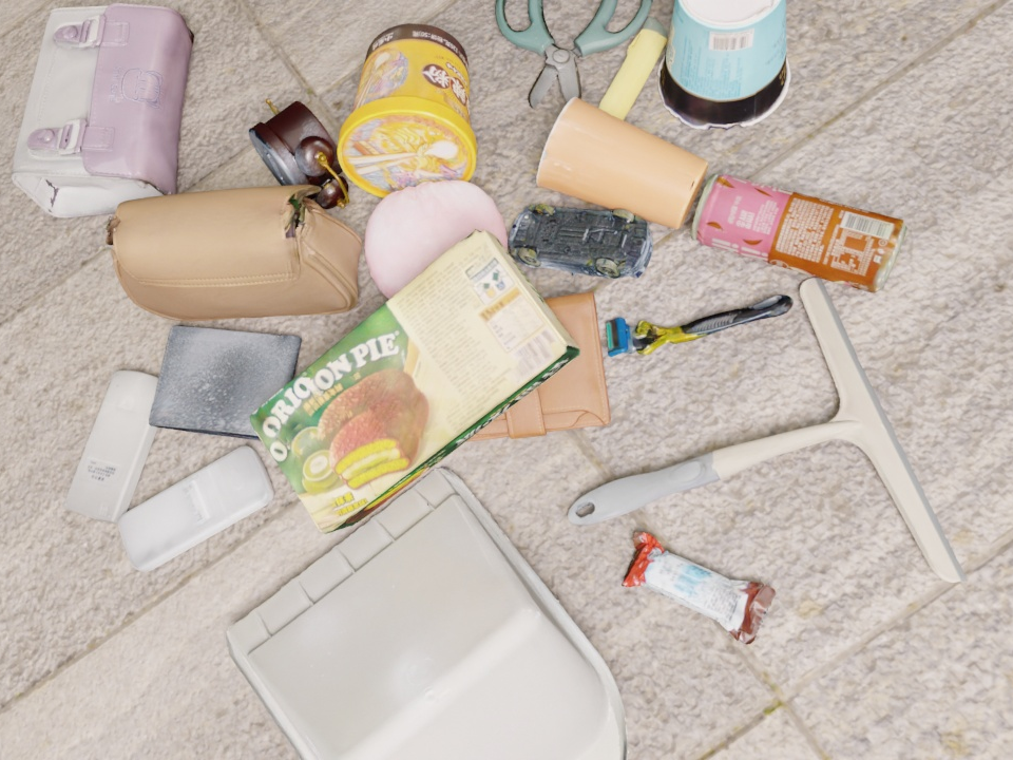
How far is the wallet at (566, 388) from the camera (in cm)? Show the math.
Edges: (547, 298), (546, 434)
Actual size ≈ 10.7 cm
Size in the image = √((547 − 546)² + (434 − 298)²) = 136 px
Focal length ≈ 970 px
Depth = focal length × actual size ÷ size in the image = 970 × 10.7 ÷ 136 = 76.3 cm
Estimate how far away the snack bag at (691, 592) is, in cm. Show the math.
Edges: (632, 560), (763, 617)
Actual size ≈ 10.3 cm
Size in the image = √((763 − 632)² + (617 − 560)²) = 143 px
Depth = focal length × actual size ÷ size in the image = 970 × 10.3 ÷ 143 = 69.9 cm
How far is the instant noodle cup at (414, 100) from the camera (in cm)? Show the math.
Edges: (403, 24), (403, 188)
Actual size ≈ 14.3 cm
Size in the image = 188 − 24 = 164 px
Depth = focal length × actual size ÷ size in the image = 970 × 14.3 ÷ 164 = 84.6 cm
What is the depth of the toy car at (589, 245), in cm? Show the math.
Edges: (508, 235), (651, 248)
Actual size ≈ 12.0 cm
Size in the image = √((651 − 508)² + (248 − 235)²) = 144 px
Depth = focal length × actual size ÷ size in the image = 970 × 12.0 ÷ 144 = 80.8 cm
